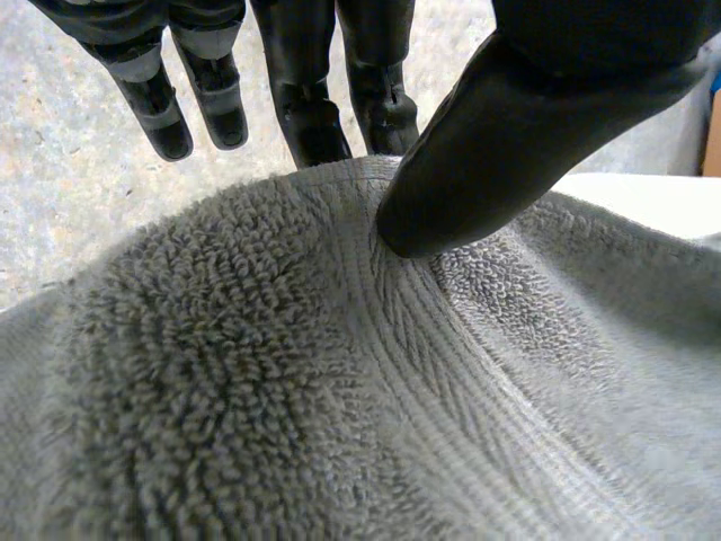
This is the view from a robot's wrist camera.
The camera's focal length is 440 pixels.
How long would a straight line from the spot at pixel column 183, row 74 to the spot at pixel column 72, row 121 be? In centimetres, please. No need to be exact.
Roughly 13 centimetres
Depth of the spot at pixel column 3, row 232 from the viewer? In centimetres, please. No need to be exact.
Roughly 45 centimetres
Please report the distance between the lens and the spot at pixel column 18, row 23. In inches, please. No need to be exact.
Roughly 17 inches
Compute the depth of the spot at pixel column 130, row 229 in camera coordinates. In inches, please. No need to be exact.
Roughly 20 inches
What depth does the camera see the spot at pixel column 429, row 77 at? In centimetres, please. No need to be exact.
Roughly 70 centimetres
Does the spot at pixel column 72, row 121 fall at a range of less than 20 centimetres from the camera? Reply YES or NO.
NO
